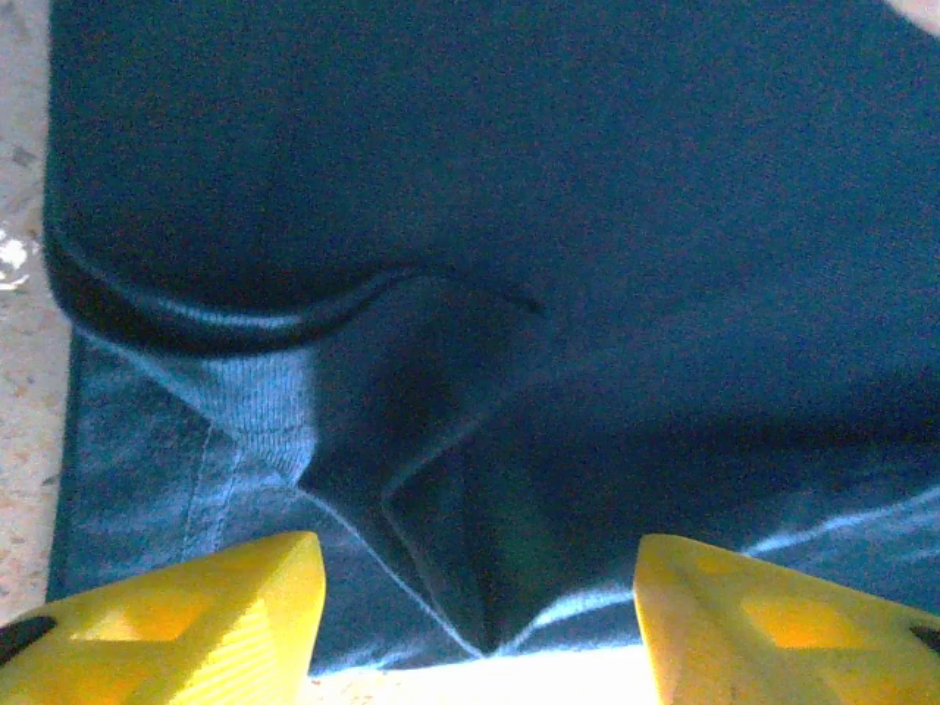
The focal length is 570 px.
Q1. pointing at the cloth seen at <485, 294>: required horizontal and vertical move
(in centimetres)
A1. right 0.1, then up 3.3

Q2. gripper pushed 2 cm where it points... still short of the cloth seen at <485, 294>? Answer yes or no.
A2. yes

